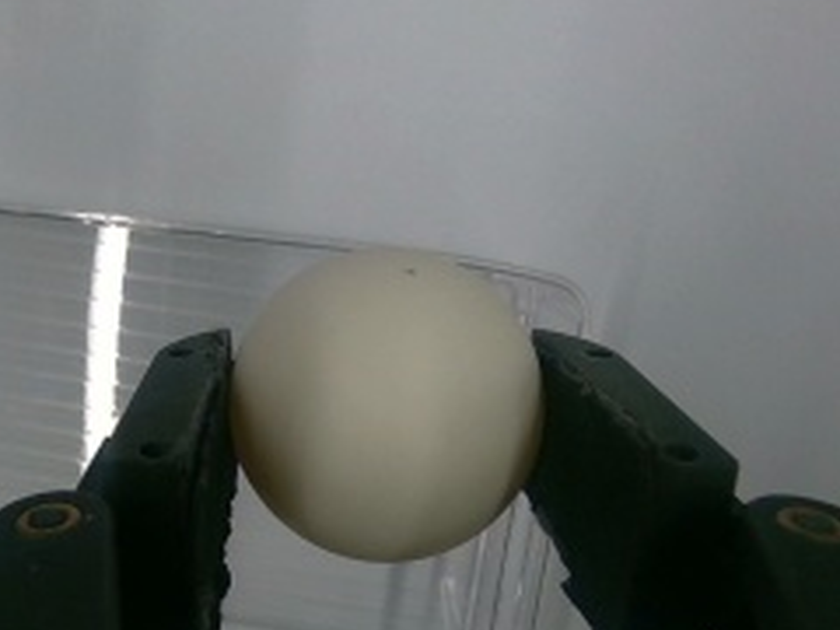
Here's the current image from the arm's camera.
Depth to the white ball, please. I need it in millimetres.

Roughly 76 mm

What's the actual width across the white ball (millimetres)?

Roughly 33 mm

